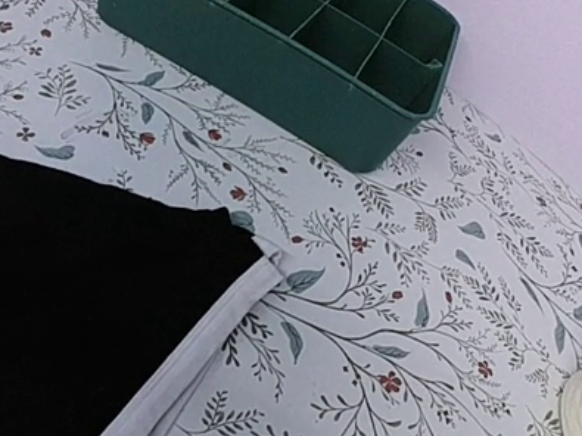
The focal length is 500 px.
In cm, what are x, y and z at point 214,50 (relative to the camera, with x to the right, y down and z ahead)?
(-5.9, -13.1, 37.4)

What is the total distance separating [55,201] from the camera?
0.283m

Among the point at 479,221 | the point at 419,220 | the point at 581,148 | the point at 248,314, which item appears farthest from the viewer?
the point at 581,148

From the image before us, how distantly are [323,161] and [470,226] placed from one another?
0.494 ft

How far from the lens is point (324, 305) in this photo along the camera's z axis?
0.329 m

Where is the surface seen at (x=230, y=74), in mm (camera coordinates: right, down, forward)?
(-47, -114, 386)

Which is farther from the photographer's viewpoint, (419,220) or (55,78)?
(419,220)

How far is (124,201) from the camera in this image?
30.7 cm

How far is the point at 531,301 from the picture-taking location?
41.6 centimetres

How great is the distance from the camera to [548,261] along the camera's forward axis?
461 mm

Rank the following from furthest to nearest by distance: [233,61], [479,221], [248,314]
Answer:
[479,221] → [233,61] → [248,314]

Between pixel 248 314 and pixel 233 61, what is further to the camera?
pixel 233 61

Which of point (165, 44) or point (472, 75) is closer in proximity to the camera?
point (165, 44)

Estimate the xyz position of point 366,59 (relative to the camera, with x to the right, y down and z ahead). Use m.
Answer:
(0.063, -0.131, 0.399)

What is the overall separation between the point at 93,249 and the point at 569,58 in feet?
1.671

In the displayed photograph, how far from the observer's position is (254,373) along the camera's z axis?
283mm

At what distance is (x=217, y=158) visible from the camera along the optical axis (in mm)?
364

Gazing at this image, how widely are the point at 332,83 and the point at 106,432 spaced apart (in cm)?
27.0

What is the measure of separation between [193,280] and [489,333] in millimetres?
238

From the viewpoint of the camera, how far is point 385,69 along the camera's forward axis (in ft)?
1.449

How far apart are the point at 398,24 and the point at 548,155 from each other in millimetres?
246

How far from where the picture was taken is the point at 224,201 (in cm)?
34.4
